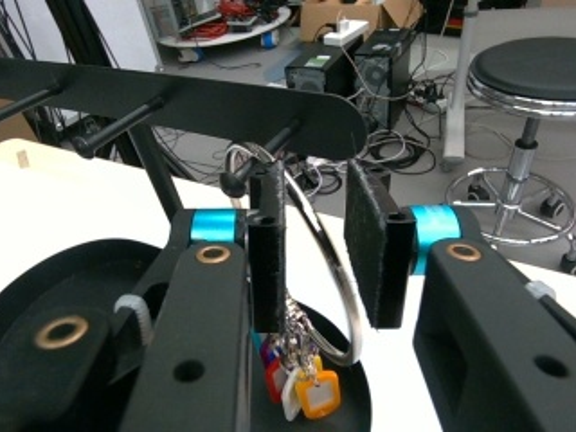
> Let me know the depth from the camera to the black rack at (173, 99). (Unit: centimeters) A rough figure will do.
~16 cm
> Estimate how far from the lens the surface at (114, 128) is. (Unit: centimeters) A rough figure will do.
~15 cm
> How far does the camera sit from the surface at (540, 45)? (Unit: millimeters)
~854 mm
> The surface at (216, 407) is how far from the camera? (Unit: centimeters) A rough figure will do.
~5 cm
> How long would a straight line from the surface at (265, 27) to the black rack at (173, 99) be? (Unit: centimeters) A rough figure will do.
~264 cm
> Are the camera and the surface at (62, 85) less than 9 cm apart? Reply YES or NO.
NO
